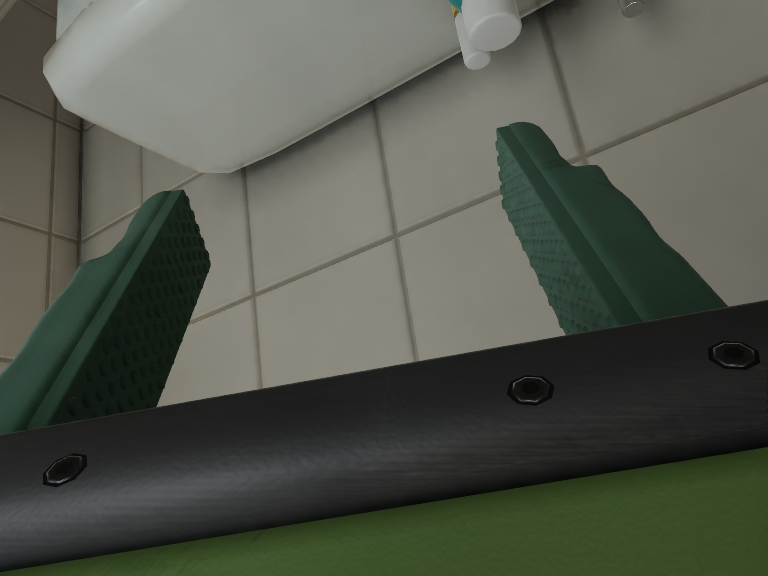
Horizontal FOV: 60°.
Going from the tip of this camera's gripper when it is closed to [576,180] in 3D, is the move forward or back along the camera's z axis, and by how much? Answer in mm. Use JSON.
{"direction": "back", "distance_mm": 48}

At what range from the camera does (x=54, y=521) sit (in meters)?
0.07

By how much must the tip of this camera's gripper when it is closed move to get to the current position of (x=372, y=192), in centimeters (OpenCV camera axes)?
(0.1, -5.3, 36.1)

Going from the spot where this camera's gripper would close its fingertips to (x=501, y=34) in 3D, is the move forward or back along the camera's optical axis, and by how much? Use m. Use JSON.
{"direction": "forward", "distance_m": 0.163}

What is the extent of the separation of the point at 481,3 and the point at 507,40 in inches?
0.98

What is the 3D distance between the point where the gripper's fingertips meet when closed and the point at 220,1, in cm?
30.6

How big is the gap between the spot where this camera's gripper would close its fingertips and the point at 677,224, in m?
0.29

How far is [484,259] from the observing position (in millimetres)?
473

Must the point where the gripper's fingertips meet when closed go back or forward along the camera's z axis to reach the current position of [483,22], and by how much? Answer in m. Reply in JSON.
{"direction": "forward", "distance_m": 0.154}

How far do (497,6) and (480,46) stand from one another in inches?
0.92

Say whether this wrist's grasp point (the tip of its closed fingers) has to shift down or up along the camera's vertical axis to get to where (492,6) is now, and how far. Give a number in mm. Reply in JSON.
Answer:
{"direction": "up", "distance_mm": 116}

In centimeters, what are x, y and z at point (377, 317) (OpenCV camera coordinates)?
(-0.5, 2.3, 51.3)

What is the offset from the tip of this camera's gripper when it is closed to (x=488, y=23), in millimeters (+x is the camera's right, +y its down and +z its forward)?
(63, -109, 155)

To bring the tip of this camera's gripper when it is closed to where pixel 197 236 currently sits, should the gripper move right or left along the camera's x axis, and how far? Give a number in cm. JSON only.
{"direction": "left", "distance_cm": 4.1}

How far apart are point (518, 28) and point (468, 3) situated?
29 millimetres

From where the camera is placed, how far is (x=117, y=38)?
448 millimetres

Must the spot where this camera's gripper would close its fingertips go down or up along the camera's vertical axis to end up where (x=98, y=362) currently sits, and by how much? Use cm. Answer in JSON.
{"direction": "down", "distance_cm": 3.8}

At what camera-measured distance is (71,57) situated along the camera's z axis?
46.7cm

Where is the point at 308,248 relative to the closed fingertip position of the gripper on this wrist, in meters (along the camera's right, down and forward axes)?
(-0.054, -0.009, 0.386)

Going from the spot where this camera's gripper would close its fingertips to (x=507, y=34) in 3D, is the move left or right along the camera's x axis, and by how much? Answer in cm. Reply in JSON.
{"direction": "right", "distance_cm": 7.4}
